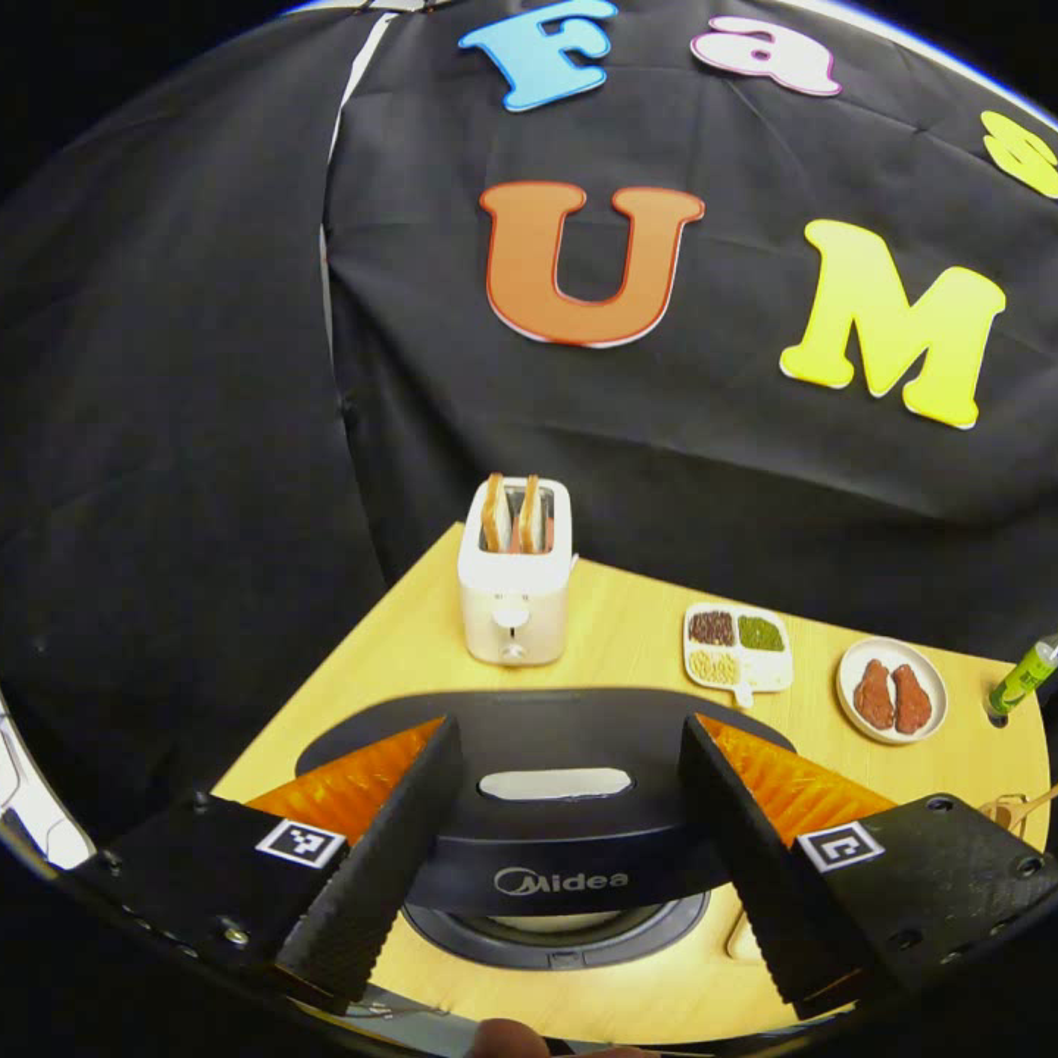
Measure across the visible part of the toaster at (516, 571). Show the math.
Actual size ~ 11.7 cm
Opposite edges: (457, 571), (572, 571)
Size in pixels = 572 - 457 = 115 px
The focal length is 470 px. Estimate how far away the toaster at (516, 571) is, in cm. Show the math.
Depth = focal length * actual size / size in pixels = 470 * 11.7 / 115 = 47.8 cm
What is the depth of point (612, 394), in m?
0.688
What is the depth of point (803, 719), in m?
0.512
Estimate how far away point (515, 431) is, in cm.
75.2
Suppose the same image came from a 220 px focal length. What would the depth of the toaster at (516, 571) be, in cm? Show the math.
Depth = focal length * actual size / size in pixels = 220 * 11.7 / 115 = 22.4 cm
